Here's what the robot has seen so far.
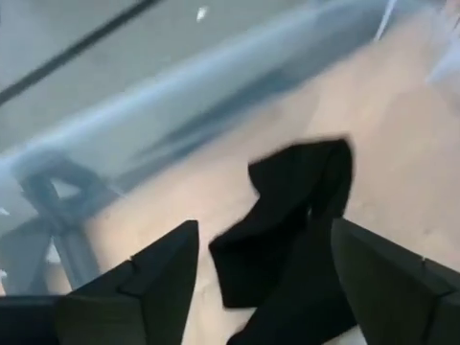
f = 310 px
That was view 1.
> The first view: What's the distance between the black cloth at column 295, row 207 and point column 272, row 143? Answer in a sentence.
Between the black cloth at column 295, row 207 and point column 272, row 143, the distance is 2.4 inches.
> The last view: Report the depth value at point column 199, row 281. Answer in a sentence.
Seen from the camera, point column 199, row 281 lies at a depth of 10.5 inches.
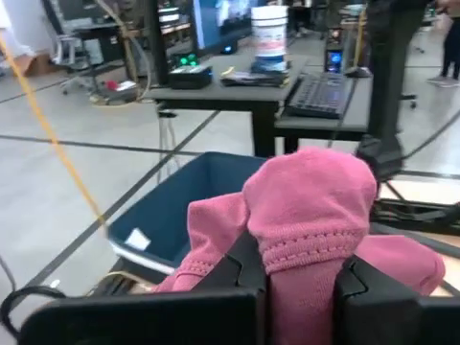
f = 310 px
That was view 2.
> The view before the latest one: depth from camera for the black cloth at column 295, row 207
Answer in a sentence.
The distance between the lens and the black cloth at column 295, row 207 is 10.2 inches.
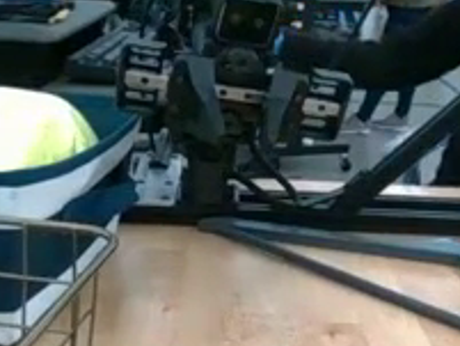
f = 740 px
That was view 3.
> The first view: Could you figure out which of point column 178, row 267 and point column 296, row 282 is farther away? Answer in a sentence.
Of point column 178, row 267 and point column 296, row 282, the camera is farther from point column 296, row 282.
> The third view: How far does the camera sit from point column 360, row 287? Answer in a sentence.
The camera is separated from point column 360, row 287 by 24.5 inches.
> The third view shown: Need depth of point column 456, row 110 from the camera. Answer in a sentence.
The distance from the camera to point column 456, row 110 is 29.0 inches.
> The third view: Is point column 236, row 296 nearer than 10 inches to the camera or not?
No
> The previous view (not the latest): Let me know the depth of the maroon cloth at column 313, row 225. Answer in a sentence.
Along the camera's viewing axis, the maroon cloth at column 313, row 225 is 2.8 inches out.
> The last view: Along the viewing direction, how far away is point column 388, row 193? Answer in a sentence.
Seen from the camera, point column 388, row 193 lies at a depth of 32.9 inches.
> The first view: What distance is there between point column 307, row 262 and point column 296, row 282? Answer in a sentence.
distance from point column 307, row 262 to point column 296, row 282 is roughly 0.7 inches
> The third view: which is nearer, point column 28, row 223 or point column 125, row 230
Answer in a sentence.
Looking at point column 28, row 223 and point column 125, row 230, the camera sits closer to point column 28, row 223.
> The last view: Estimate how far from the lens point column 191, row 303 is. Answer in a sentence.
The camera sees point column 191, row 303 at a depth of 23.2 inches.
